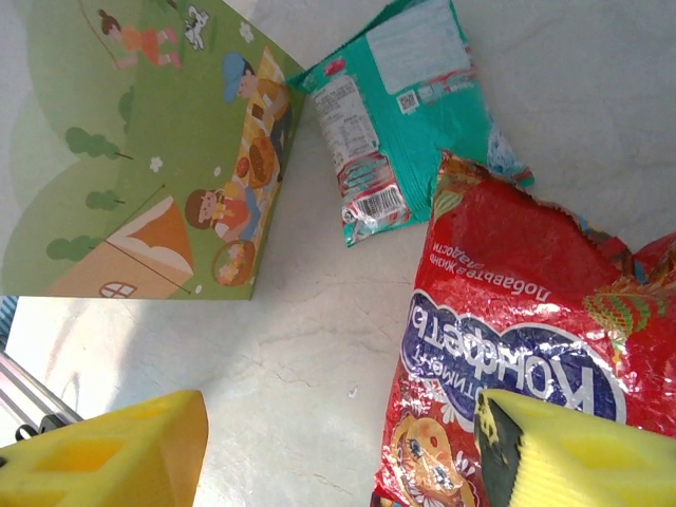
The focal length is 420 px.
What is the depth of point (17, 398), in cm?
54.0
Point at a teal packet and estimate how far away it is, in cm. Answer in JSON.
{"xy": [397, 97], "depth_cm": 27.4}
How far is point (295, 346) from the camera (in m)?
0.339
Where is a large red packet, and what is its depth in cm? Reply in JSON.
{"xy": [536, 305], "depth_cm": 16.3}
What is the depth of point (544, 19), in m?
0.275
